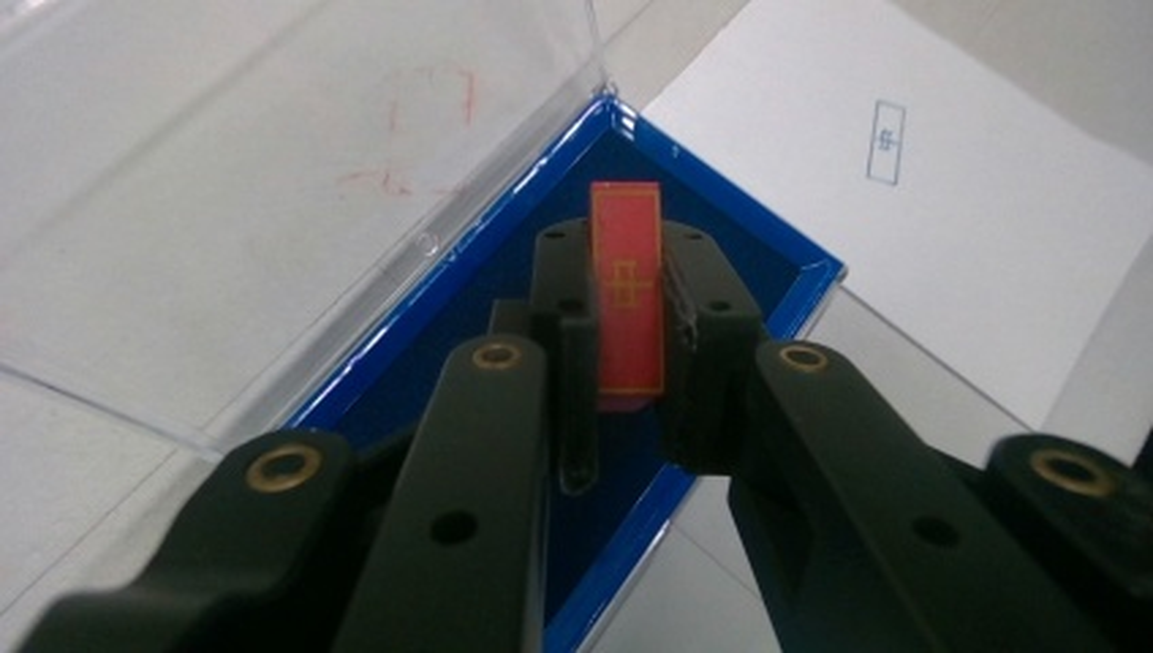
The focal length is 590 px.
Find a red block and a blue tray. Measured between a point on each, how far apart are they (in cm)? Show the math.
Red block: at (626, 202), depth ~ 10.6 cm
Blue tray: at (607, 523), depth ~ 13.5 cm
Offset across the image ~ 6.7 cm
Depth offset = 13.5 - 10.6 = 2.9 cm
Total distance = sqrt(offset across the image**2 + depth offset**2) = sqrt(6.7**2 + 2.9**2) = 7.3 cm
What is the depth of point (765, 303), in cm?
15.4
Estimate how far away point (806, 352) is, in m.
0.082
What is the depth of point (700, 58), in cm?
19.1
